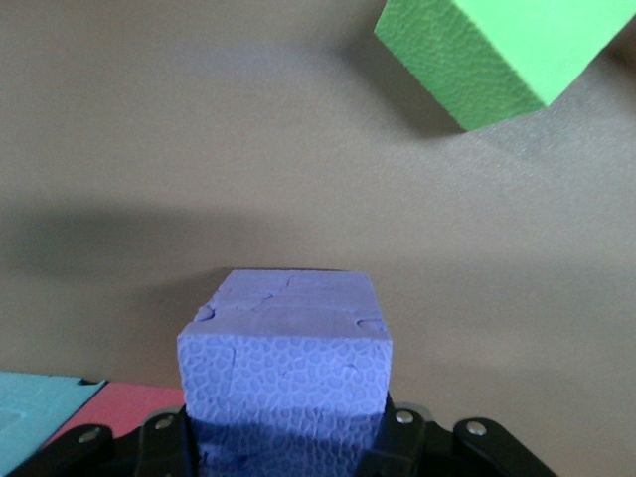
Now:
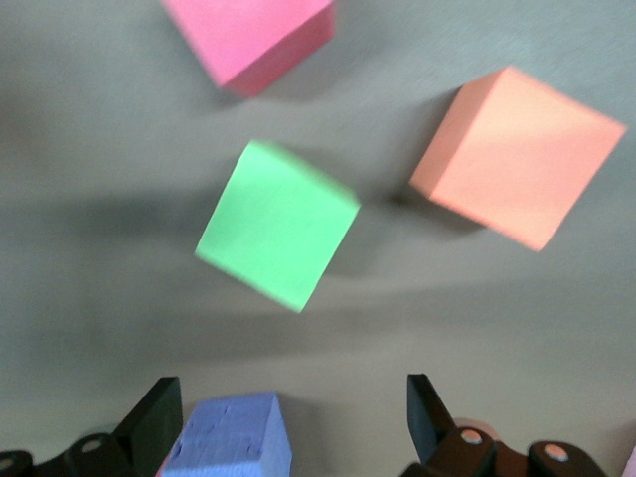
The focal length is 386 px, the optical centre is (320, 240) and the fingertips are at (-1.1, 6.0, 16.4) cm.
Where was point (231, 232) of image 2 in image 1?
out of view
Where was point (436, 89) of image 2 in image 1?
out of view
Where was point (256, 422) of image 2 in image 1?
[357, 297]
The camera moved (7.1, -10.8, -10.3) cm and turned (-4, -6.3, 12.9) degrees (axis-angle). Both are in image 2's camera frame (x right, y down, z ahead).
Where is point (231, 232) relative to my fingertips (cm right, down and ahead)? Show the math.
Match in image 1: out of view, so can't triangulate
Estimated depth ≈ 18.2 cm
Right of the camera = (x - centre x) × depth / focal length = (231 - 320) × 18.2 / 386 = -4.2 cm
Down from the camera = (y - centre y) × depth / focal length = (232 - 240) × 18.2 / 386 = -0.4 cm
From the fingertips = (right, down, depth) - fingertips = (-4.2, -0.4, 18.2) - (-1.1, 6.0, 16.4) = (-3.1, -6.4, 1.8) cm
Between the fingers? no
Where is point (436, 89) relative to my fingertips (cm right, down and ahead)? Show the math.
Match in image 1: out of view, so can't triangulate
Estimated depth ≈ 21.6 cm
Right of the camera = (x - centre x) × depth / focal length = (436 - 320) × 21.6 / 386 = 6.5 cm
Down from the camera = (y - centre y) × depth / focal length = (89 - 240) × 21.6 / 386 = -8.4 cm
From the fingertips = (right, down, depth) - fingertips = (6.5, -8.4, 21.6) - (-1.1, 6.0, 16.4) = (7.6, -14.4, 5.2) cm
Between the fingers? no
